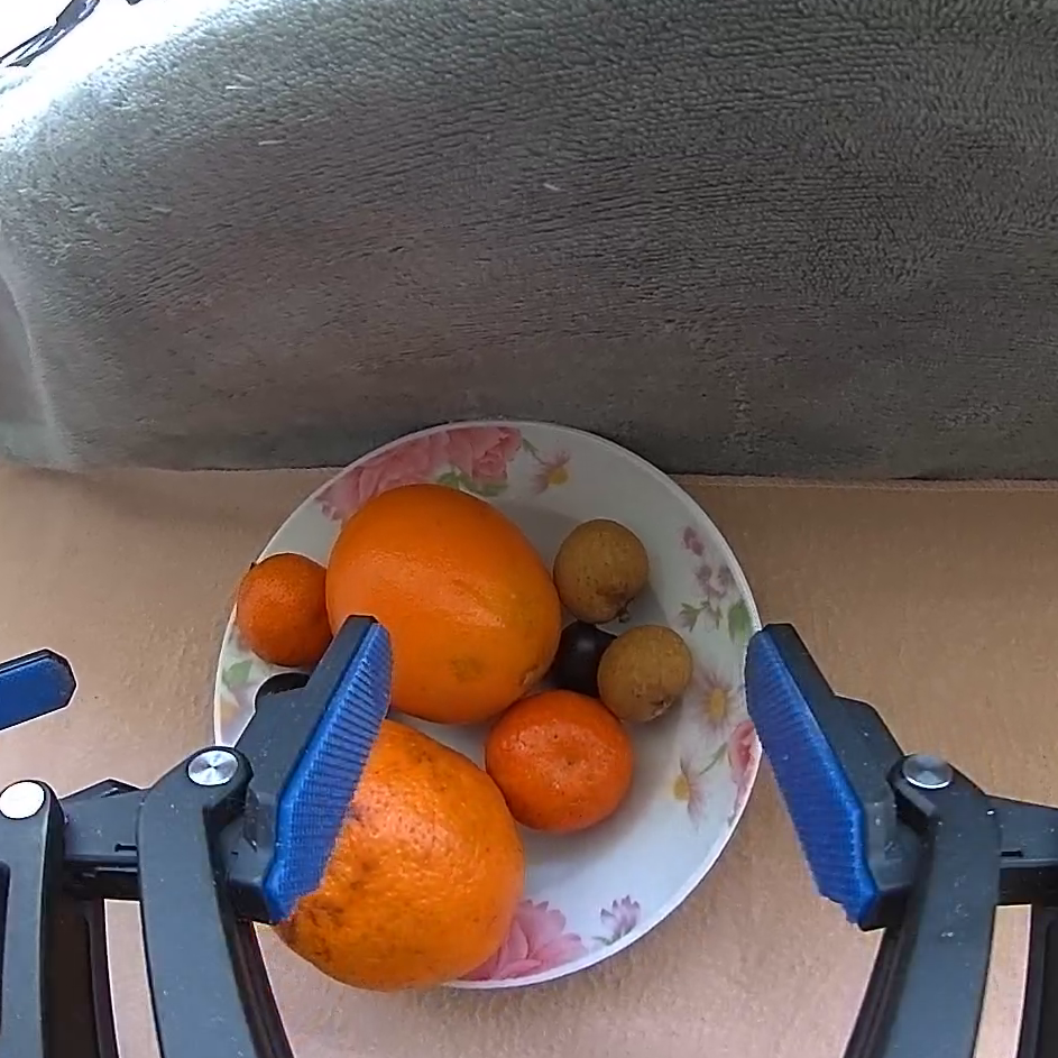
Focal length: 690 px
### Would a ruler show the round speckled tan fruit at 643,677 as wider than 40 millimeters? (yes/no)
No

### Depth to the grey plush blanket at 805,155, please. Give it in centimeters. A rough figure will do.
About 10 centimeters

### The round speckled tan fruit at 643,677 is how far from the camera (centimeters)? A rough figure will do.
About 17 centimeters

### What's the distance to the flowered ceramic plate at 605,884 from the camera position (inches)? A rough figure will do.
About 6 inches

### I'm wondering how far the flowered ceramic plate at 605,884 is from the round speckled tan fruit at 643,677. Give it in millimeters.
About 60 millimeters

